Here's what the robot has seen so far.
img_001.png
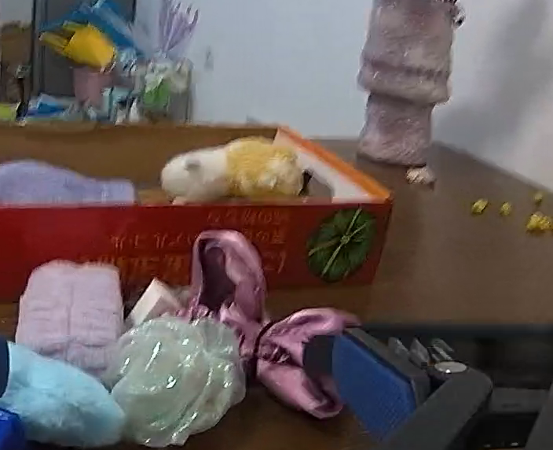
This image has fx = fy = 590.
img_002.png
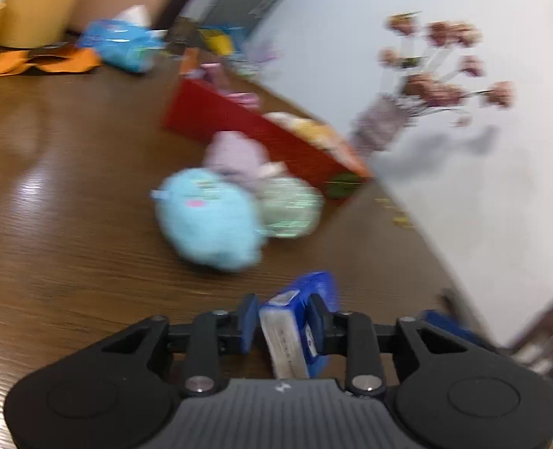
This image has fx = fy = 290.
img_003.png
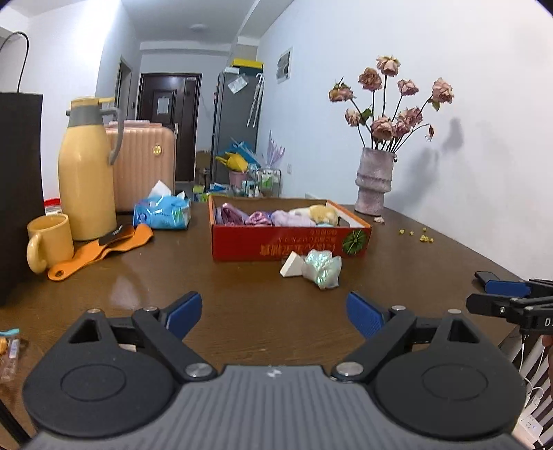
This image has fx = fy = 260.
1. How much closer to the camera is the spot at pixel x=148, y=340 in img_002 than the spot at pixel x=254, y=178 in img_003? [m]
2.362 metres
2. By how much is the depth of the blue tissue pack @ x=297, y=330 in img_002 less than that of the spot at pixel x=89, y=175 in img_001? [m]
0.421 metres
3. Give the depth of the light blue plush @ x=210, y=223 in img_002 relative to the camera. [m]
0.185 metres
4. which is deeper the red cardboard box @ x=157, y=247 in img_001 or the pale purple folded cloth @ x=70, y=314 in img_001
the red cardboard box
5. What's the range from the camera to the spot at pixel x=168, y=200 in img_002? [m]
0.187 metres
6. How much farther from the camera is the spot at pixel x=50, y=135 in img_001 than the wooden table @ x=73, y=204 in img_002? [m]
0.365 metres
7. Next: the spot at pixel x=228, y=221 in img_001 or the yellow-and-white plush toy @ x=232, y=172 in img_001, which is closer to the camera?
the spot at pixel x=228, y=221 in img_001
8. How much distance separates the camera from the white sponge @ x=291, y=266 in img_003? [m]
0.431 metres
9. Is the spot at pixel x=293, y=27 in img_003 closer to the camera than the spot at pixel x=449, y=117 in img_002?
no
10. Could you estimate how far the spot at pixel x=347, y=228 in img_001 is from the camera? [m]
0.426 metres
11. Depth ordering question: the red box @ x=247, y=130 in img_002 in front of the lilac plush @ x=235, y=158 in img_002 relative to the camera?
no
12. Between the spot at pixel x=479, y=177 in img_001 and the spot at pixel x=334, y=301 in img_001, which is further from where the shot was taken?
the spot at pixel x=479, y=177 in img_001
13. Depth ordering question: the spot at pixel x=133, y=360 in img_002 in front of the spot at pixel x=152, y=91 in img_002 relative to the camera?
yes
